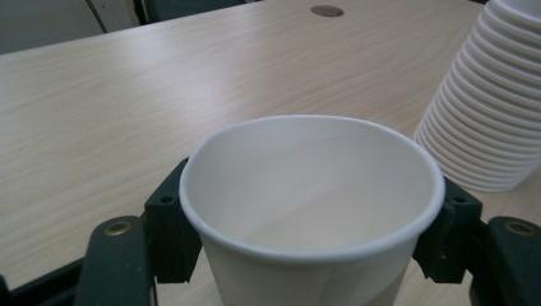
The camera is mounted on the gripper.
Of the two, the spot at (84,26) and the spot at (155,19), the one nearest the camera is the spot at (155,19).
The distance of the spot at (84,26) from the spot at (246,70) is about 1284 mm.
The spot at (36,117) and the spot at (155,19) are 896 mm apart.
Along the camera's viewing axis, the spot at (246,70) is 275 mm out.
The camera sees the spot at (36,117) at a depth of 213 mm.
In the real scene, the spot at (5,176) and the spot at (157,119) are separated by 99 mm, point to point.
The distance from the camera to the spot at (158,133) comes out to 207 mm.
